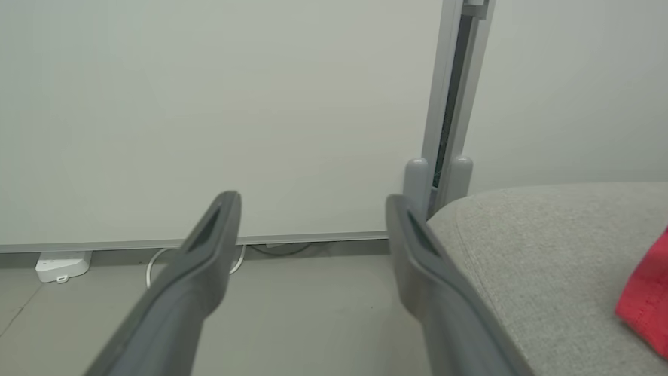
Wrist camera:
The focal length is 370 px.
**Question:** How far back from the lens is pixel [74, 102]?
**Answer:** It's about 55.9 centimeters away.

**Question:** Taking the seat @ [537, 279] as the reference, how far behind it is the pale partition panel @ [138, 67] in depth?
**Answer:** Just about 27.0 centimeters.

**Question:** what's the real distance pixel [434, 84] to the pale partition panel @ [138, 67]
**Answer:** My estimate is 45.9 centimeters.

